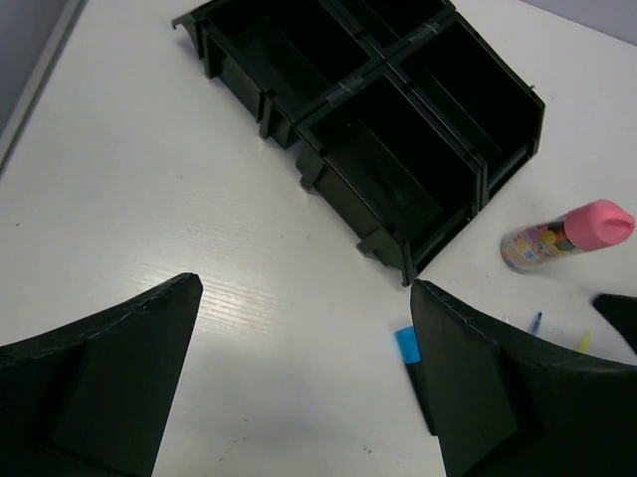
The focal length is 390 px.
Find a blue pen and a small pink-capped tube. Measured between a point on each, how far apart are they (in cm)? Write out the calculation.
Blue pen: pixel (535, 322), depth ≈ 43.3 cm
Small pink-capped tube: pixel (598, 226), depth ≈ 32.8 cm
Offset across the image ≈ 10.4 cm
Depth offset = 43.3 - 32.8 = 10.5 cm
Straight-line distance = √(offset across the image² + depth offset²) = √(10.4² + 10.5²) = 14.8 cm
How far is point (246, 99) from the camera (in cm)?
40.0
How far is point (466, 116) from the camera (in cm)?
47.7
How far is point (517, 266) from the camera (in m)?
0.43
